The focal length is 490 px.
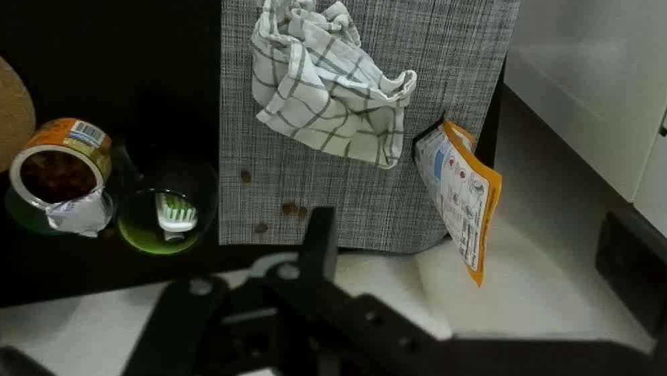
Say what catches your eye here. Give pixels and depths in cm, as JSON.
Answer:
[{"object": "dark mug", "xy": [150, 243], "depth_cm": 55.1}, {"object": "brush", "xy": [176, 213], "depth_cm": 51.7}]

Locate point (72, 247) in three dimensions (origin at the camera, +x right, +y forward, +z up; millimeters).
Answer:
(-332, 660, -75)

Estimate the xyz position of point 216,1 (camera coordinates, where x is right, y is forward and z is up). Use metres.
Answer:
(-0.118, 0.507, 0.191)

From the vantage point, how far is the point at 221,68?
21.56 inches

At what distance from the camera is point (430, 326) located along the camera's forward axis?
0.634 metres

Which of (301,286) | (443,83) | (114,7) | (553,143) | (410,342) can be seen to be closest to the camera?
(410,342)

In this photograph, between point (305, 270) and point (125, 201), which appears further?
point (125, 201)

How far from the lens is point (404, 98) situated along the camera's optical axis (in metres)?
0.513

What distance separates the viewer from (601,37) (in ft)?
1.942

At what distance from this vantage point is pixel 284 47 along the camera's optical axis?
1.540 feet

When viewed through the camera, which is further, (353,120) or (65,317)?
(65,317)

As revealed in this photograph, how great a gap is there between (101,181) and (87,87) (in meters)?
0.102

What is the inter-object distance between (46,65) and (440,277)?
0.540 metres

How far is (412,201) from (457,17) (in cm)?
26.0

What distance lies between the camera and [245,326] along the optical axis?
0.374 feet

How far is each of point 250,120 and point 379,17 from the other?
0.627ft

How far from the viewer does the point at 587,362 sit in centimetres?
8.6

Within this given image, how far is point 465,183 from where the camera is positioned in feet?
1.629
